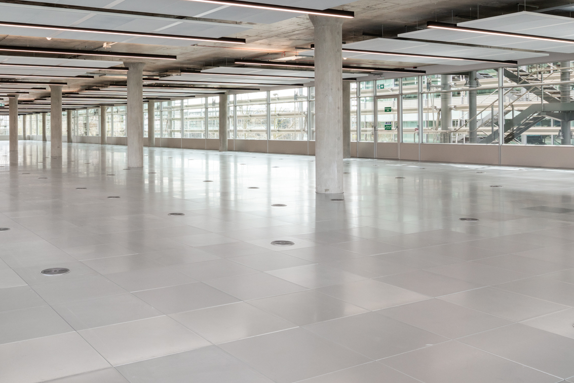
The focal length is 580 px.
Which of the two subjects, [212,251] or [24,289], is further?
[212,251]

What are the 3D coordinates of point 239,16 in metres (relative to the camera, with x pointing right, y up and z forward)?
(-1.12, 4.10, 13.46)

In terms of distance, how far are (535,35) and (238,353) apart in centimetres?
1683

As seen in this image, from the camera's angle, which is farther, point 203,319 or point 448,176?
point 448,176

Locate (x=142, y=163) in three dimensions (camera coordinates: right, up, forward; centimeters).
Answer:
(-658, 125, 2598)

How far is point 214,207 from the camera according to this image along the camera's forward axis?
42.5ft

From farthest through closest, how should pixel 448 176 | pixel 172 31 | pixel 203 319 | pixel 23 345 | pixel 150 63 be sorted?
1. pixel 150 63
2. pixel 448 176
3. pixel 172 31
4. pixel 203 319
5. pixel 23 345

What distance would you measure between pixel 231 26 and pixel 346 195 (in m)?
5.31

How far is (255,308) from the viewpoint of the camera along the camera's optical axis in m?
5.70

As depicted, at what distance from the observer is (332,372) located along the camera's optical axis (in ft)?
14.2

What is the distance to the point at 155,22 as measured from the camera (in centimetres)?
1415

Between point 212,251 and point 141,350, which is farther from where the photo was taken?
point 212,251

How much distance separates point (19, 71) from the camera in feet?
76.1

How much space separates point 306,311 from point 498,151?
81.6 ft

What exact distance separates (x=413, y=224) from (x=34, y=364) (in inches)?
312

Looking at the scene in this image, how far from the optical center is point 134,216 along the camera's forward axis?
11.4 meters

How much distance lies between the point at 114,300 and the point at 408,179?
51.7ft

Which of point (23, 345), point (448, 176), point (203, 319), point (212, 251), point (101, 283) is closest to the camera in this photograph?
point (23, 345)

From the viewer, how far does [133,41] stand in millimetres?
16354

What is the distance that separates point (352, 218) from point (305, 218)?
0.92m

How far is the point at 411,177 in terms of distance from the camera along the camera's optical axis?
69.1 feet

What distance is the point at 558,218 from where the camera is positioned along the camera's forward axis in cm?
1214

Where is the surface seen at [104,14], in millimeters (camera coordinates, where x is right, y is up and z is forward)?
(-4218, 4098, 12802)
